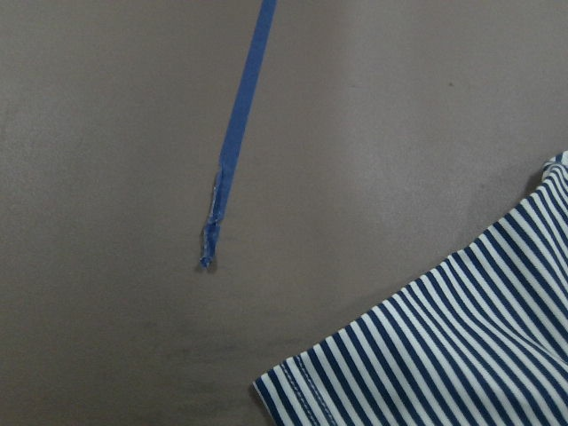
How far from the camera would you say point 42,168 is?
21.5 cm

Tell me how far it is between point 507,262 and point 17,322.
22.7 cm

what depth is point 43,382 at
17.1 cm

Point 272,303 is how far from the camera?
18.9 cm

Find the depth of point 17,322.
18.1 cm

From the camera, how far is point 371,368?
17.6 cm

Less than 10 cm between the lens and point 507,262?
No

Give me the direct distance from point 43,382 to point 272,303.
10.0 cm

